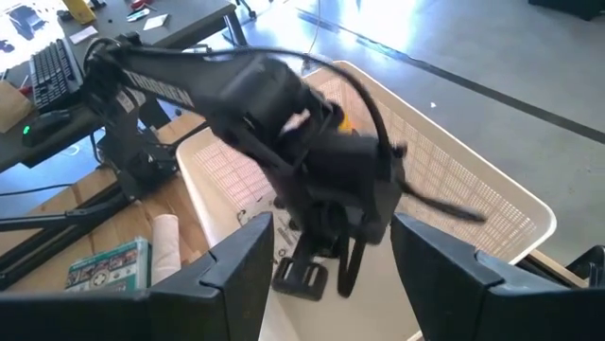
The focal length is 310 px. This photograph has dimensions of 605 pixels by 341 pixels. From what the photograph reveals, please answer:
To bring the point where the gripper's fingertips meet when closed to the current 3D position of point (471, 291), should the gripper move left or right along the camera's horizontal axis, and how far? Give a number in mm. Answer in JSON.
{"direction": "right", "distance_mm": 23}

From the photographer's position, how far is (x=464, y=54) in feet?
6.974

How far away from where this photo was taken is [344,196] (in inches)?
9.66

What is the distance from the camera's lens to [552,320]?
0.148ft

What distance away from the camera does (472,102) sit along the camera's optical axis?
6.036ft

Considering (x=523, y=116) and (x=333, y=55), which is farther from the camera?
(x=333, y=55)

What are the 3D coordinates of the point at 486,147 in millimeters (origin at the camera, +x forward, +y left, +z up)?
(1621, -940, 126)

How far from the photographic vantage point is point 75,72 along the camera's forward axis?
875mm

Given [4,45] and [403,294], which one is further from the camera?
[4,45]

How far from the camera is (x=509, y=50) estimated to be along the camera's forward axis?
2.054m

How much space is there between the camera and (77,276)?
545mm

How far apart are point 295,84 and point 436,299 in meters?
0.207

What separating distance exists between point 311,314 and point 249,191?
21.4 cm

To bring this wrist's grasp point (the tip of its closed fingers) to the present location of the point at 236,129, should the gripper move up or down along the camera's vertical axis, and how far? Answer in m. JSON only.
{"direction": "up", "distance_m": 0.050}

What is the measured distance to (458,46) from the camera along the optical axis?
7.182 ft

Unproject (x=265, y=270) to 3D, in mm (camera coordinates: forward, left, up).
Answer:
(90, 13, -29)

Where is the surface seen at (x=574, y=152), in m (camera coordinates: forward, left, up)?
(1.505, -1.309, 0.094)

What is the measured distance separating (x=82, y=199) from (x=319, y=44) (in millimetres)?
2274

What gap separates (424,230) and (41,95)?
1156mm

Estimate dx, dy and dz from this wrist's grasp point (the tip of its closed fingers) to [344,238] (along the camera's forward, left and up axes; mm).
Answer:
(212, -27, -51)

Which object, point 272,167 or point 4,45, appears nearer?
point 272,167

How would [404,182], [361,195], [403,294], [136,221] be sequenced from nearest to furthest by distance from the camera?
1. [361,195]
2. [404,182]
3. [403,294]
4. [136,221]

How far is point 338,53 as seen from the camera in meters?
2.474

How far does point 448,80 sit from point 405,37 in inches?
25.12

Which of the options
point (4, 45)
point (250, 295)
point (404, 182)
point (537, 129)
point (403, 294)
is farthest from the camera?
point (4, 45)

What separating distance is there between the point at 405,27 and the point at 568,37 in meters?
1.079

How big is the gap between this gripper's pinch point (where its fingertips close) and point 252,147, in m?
0.142
